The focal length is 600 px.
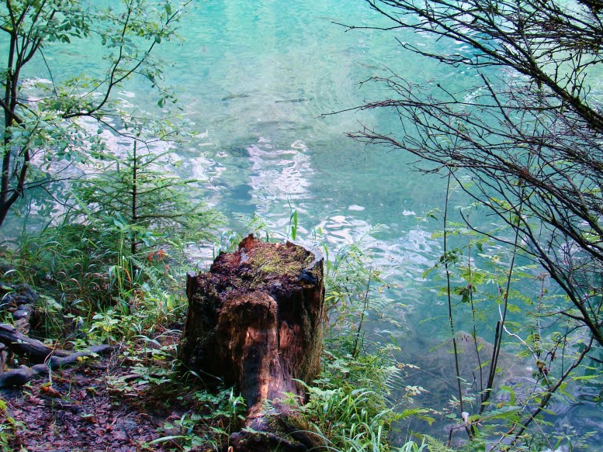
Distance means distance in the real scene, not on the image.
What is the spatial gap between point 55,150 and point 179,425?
2.99 m

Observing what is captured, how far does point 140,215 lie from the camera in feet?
17.0

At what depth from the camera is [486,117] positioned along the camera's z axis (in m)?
11.0

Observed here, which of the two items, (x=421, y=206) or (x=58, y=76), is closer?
(x=421, y=206)

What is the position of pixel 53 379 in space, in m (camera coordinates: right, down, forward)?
(-1.31, 0.81, 3.27)

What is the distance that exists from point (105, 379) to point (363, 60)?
1032 cm

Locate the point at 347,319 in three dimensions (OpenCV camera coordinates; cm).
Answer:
(37, 75, 483)

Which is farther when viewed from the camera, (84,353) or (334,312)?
(334,312)

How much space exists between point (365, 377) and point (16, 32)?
13.0 feet

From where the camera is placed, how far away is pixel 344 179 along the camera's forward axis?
8.39 meters

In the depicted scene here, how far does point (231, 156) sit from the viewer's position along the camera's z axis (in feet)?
28.3

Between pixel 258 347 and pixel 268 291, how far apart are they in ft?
1.04

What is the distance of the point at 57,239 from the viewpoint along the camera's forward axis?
205 inches

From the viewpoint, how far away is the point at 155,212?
525cm

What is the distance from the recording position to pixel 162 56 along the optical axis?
12.0m

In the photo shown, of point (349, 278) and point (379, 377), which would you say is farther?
point (349, 278)

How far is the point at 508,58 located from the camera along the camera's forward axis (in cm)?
237

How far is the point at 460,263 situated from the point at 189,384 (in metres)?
3.87

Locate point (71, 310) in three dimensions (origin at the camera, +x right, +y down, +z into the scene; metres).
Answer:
(-1.62, 0.60, 4.32)

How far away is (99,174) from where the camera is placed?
21.3ft

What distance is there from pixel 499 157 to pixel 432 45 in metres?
12.3

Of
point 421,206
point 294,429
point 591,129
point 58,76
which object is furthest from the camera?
point 58,76

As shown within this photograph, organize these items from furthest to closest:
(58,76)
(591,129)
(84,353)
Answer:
(58,76) → (84,353) → (591,129)
